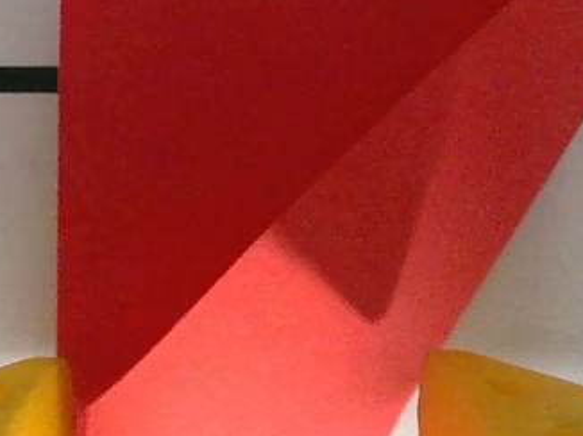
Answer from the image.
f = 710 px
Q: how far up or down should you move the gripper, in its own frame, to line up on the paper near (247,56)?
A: Up 4.0 cm.
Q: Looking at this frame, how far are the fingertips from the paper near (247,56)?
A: 4.5 cm.
